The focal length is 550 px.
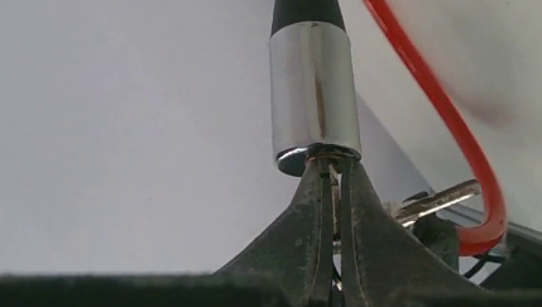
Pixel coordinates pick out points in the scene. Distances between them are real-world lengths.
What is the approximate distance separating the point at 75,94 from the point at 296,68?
68.2 cm

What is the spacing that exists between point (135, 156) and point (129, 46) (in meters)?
0.151

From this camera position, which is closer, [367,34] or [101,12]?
[367,34]

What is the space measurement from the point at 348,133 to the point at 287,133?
16 mm

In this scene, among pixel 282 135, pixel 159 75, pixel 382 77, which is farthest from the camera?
pixel 159 75

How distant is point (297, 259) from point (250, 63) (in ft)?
2.286

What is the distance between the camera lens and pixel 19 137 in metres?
0.780

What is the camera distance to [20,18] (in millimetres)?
775

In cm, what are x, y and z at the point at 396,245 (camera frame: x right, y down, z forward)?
(2.0, 1.5, 8.8)

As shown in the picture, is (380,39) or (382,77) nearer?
(380,39)

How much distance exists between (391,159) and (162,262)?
0.342 meters

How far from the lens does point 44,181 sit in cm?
78.1

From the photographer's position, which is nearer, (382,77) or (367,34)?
(367,34)

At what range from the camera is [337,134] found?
0.466 feet

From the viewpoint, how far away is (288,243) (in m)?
0.090

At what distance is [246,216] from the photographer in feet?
2.533

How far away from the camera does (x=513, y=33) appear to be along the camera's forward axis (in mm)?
234

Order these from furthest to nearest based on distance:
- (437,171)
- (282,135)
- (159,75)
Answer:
(159,75)
(437,171)
(282,135)

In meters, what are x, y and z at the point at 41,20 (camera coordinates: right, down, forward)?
(-0.309, -0.183, 0.775)

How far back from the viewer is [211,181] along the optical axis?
77.3 cm

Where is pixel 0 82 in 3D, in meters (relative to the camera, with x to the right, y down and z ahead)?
(-0.359, -0.097, 0.779)

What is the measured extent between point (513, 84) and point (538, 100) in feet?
0.064

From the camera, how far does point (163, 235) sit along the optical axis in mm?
777
